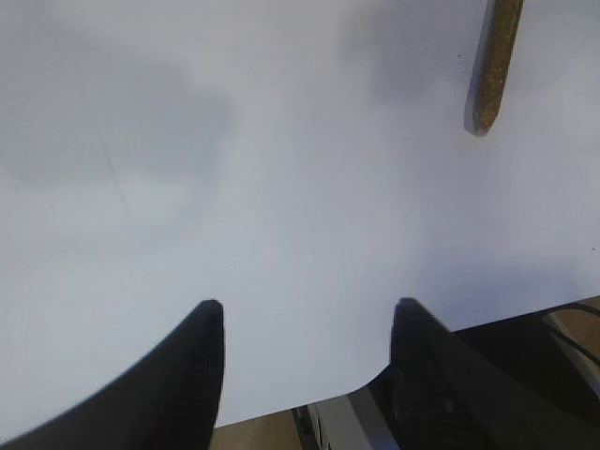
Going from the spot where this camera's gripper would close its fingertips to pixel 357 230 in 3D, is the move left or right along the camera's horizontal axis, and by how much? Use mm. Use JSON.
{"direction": "right", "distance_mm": 33}

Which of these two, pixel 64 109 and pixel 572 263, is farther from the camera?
pixel 572 263

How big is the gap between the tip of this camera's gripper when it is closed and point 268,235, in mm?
158

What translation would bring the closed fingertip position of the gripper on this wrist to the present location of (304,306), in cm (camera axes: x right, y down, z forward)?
(0.1, 2.8, 16.7)

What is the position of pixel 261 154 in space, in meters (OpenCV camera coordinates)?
(-0.022, -0.032, 0.266)

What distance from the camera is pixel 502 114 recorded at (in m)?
0.276

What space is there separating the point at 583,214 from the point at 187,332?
0.934 feet

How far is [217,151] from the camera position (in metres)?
0.263

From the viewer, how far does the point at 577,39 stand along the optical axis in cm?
27.2

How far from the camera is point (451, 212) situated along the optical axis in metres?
0.286

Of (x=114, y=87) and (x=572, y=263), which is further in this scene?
(x=572, y=263)

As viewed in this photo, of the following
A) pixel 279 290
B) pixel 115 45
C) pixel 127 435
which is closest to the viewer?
pixel 127 435

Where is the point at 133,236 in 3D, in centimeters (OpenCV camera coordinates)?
(-9.6, 1.6, 26.8)

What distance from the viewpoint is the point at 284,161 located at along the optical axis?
0.268 metres

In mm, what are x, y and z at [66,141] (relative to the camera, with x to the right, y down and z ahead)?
(-127, -37, 253)

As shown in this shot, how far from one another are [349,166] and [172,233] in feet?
0.363

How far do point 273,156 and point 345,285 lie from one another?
0.303 feet

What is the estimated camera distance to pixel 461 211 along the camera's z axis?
28.6 centimetres

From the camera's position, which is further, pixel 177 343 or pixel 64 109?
pixel 64 109

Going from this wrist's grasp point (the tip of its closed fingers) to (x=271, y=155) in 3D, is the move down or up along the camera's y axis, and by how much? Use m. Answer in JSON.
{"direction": "up", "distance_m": 0.063}

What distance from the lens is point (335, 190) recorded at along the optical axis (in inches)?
10.82

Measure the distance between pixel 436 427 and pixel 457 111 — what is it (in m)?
0.219

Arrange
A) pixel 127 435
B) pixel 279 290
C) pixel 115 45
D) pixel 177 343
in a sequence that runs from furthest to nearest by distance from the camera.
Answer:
pixel 279 290 > pixel 115 45 > pixel 177 343 > pixel 127 435

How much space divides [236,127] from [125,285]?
0.372 feet

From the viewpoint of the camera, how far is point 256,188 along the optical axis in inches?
10.62

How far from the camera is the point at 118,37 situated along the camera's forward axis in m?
0.246

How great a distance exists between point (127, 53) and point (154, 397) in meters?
0.218
